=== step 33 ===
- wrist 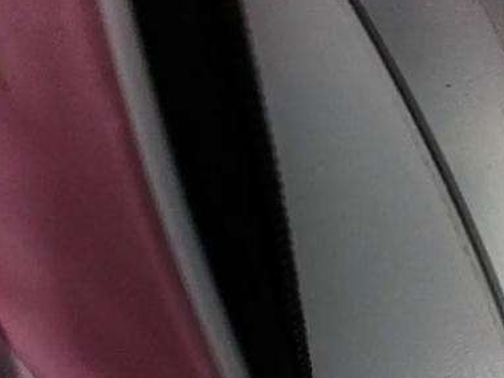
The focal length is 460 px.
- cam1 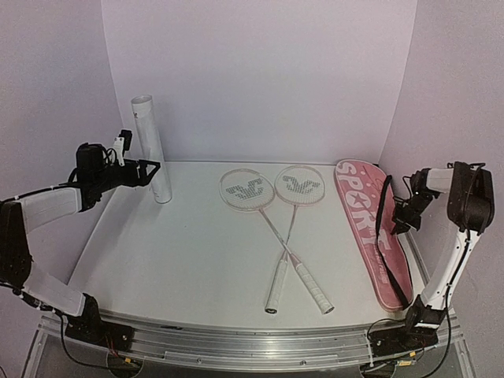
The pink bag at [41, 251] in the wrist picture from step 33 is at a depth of 8.5 cm.
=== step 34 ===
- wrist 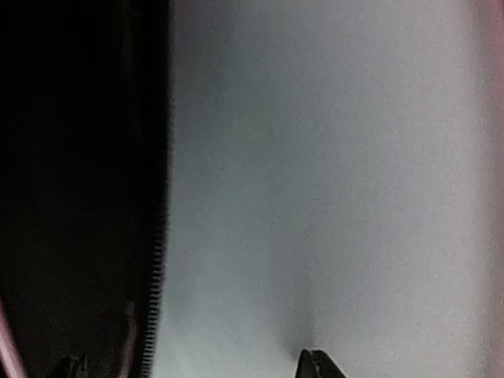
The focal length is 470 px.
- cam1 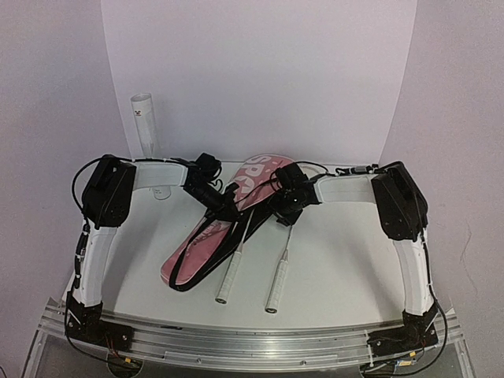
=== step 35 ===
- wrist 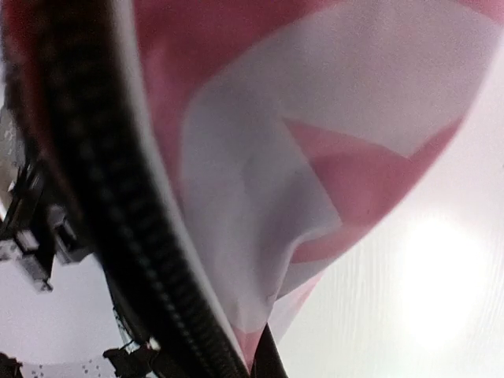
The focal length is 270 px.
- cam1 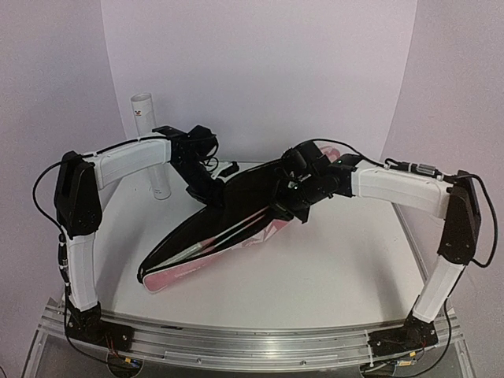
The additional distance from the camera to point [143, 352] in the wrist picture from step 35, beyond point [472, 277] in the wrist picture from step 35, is 31.9 cm.
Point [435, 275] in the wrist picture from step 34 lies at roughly 8.6 cm from the camera.
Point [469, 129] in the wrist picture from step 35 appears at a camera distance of 16.5 cm.
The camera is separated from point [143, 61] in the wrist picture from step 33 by 6.9 cm.
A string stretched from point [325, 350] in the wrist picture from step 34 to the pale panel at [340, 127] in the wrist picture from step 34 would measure 5.0 cm.
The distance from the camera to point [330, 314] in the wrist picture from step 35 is 27.0 cm.
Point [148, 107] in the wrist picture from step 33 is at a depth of 7.1 cm.
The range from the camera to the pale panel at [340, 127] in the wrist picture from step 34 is 8.6 cm.
